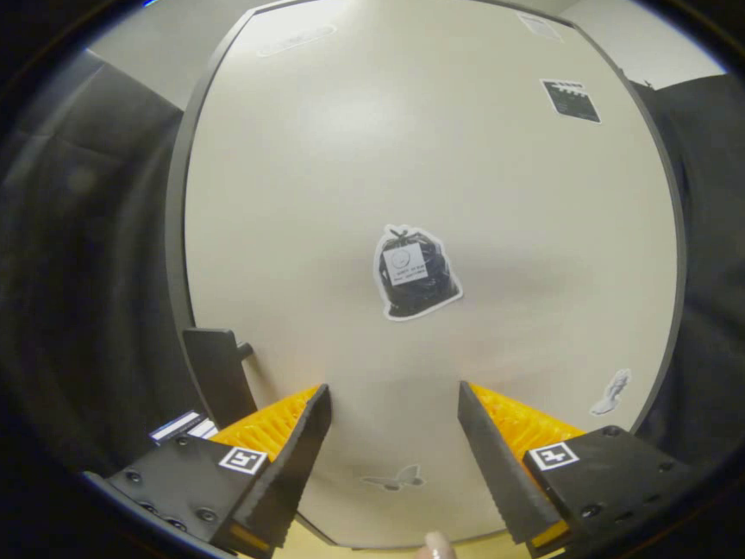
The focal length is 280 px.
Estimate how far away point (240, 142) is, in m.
0.143
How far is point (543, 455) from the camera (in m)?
0.065
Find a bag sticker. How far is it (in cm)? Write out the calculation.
Location: (418, 285)
Edge pixels: (374, 279), (449, 257)
Apparent span = √((449 − 374)² + (279 − 257)²) = 78 px
Actual span ≈ 4.1 cm
Depth = focal length × actual span / apparent span = 280 × 4.1 / 78 = 14.7 cm
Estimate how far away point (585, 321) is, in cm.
14.8
